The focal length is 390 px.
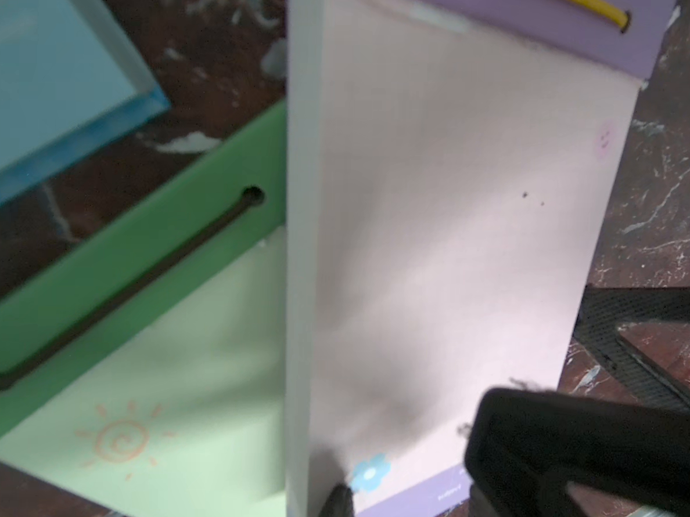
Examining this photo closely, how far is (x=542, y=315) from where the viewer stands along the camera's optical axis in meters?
0.105

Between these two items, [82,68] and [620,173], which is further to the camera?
[620,173]

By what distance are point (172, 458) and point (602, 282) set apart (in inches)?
6.35

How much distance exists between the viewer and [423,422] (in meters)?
0.098

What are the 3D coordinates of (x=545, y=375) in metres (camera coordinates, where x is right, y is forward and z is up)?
(0.065, 0.116, -0.035)

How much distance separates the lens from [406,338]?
8.7cm

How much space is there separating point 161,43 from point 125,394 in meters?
0.070

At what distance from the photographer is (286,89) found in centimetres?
9.3

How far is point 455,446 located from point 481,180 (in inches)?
2.80

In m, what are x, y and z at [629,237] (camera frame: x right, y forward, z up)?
(0.115, 0.142, 0.008)

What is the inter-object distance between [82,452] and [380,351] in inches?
2.77

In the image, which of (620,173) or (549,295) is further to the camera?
(620,173)

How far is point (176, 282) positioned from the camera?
8.7 cm

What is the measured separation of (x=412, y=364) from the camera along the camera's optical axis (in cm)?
9.0

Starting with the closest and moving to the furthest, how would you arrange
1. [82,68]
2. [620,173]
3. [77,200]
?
[82,68]
[77,200]
[620,173]

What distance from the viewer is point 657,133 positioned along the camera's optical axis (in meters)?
0.125

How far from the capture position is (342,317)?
0.078m

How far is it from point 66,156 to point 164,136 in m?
0.017

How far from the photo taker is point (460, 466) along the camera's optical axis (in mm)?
111

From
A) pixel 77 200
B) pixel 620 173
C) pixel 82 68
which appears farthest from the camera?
pixel 620 173

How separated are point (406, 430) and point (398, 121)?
2.71 inches

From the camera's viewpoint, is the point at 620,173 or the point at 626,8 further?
the point at 620,173

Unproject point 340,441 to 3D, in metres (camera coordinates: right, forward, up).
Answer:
(-0.001, 0.088, -0.039)
